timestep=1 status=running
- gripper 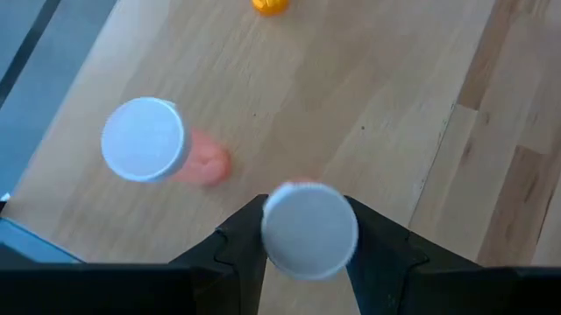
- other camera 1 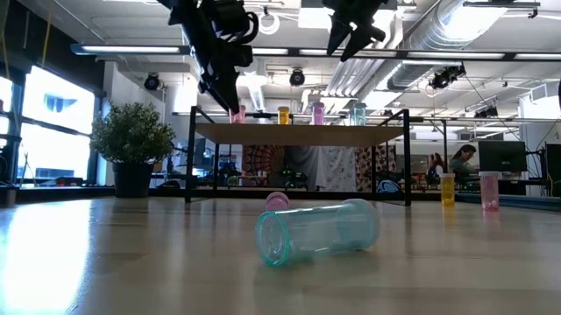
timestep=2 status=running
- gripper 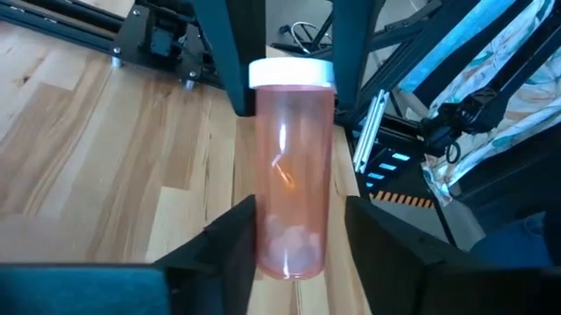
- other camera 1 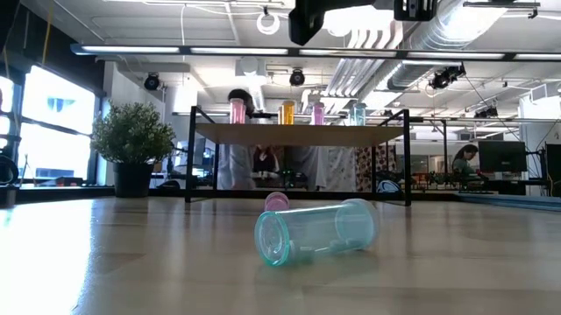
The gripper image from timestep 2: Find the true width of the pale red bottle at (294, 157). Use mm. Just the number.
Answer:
26
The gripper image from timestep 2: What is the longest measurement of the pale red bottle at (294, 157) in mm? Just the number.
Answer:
73
